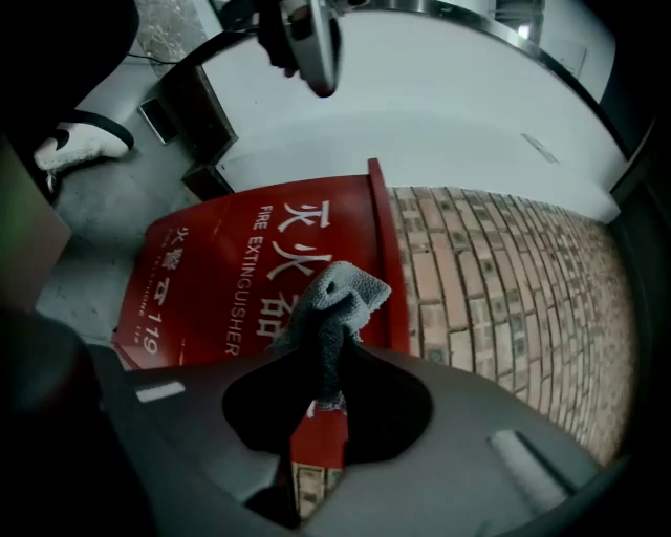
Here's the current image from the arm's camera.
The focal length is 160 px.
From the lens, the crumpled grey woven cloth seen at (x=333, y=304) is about 10.3 centimeters away.
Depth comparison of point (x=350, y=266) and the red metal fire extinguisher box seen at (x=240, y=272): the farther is the red metal fire extinguisher box seen at (x=240, y=272).
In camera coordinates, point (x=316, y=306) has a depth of 10.2 centimeters.
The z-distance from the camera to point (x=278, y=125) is 32.7 centimeters.
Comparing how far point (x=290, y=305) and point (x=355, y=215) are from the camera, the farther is point (x=355, y=215).
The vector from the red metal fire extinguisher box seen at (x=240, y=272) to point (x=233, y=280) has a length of 1.4 centimeters.
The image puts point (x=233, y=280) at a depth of 17.4 centimeters.
